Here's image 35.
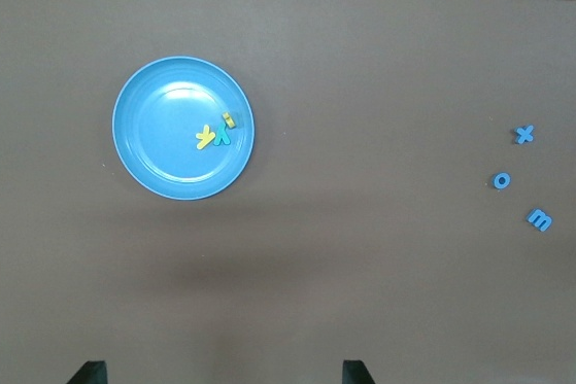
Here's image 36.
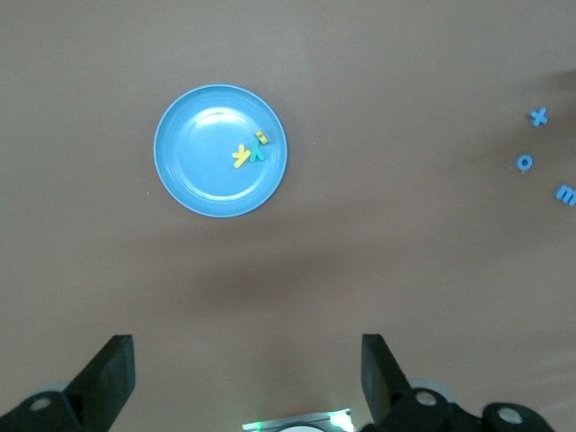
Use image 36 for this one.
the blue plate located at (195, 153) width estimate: 20 cm
